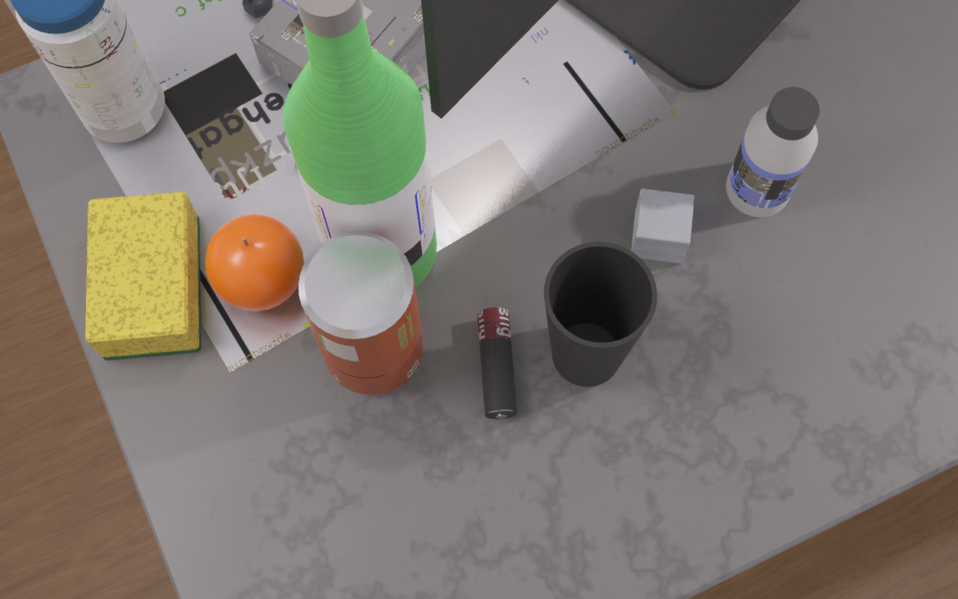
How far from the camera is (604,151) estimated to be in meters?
0.871

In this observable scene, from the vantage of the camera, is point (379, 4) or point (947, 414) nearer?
point (947, 414)

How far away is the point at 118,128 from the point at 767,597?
1072 mm

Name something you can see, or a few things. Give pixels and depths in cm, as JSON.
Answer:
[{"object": "battery", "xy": [497, 363], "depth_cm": 79.6}]

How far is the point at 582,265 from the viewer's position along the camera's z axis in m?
0.745

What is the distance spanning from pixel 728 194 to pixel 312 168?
32.4cm

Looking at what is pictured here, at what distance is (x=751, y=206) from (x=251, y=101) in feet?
1.177

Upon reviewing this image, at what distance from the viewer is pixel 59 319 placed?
5.637ft

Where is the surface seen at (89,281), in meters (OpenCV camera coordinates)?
(-0.250, -0.011, 0.795)

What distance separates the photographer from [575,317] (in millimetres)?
812

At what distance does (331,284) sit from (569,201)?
21.9cm

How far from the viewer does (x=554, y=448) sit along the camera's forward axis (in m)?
0.797

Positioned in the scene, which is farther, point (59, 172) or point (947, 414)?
point (59, 172)

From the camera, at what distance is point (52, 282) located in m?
1.737

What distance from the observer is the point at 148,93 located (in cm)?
84.6

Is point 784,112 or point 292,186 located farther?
point 292,186

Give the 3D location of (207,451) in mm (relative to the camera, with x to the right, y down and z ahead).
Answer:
(-175, 98, 799)

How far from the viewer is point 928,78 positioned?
0.890 meters
